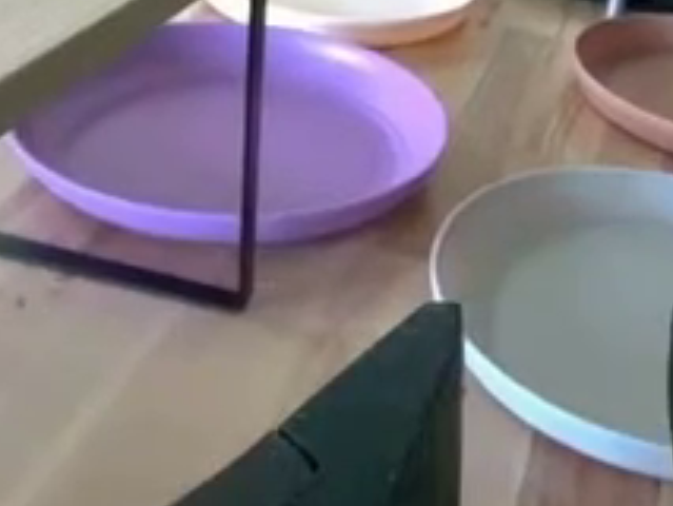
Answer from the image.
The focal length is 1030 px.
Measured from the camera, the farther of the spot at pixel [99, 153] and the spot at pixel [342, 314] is the spot at pixel [99, 153].
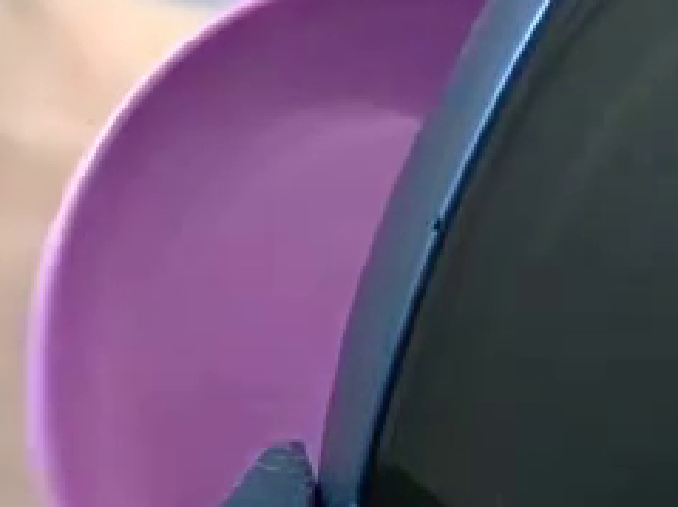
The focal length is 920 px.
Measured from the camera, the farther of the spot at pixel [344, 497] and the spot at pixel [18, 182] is the spot at pixel [18, 182].
